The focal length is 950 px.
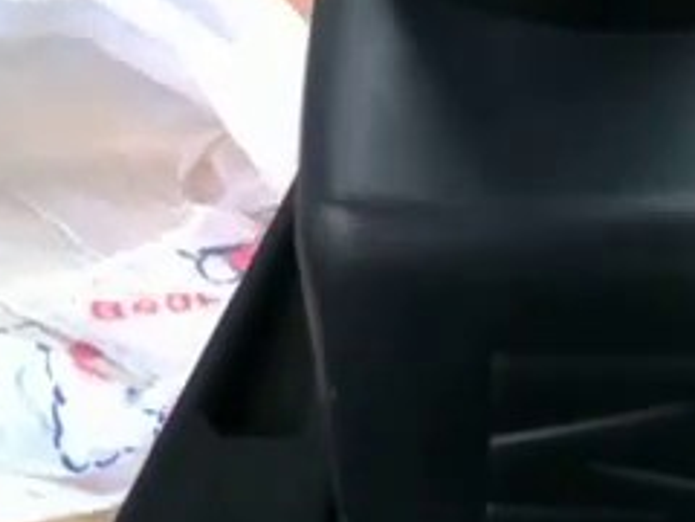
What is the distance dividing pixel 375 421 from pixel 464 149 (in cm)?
1.8

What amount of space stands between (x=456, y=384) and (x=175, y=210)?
1.469ft

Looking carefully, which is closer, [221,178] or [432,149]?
[432,149]

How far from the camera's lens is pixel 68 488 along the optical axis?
0.296 meters

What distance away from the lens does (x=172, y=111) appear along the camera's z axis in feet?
1.671

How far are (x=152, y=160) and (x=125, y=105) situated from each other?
3.4cm

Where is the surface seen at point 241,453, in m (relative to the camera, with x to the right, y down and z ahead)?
(-0.009, 0.016, 0.082)

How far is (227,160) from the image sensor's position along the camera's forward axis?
1.703 feet

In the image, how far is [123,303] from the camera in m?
0.419

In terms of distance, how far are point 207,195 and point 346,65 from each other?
0.453 meters

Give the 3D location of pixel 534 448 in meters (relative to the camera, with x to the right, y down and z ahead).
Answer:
(0.012, 0.012, 0.058)

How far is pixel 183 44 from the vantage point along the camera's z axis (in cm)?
47.4

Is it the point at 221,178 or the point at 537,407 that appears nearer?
the point at 537,407

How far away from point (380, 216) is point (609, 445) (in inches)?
0.85

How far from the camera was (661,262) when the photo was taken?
0.048m

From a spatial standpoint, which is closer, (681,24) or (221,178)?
(681,24)

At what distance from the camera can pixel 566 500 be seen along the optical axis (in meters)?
0.062

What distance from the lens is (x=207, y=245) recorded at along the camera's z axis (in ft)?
1.536

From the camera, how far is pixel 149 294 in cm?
42.8

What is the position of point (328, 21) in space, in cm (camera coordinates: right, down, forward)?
(-0.1, -1.6, 6.1)
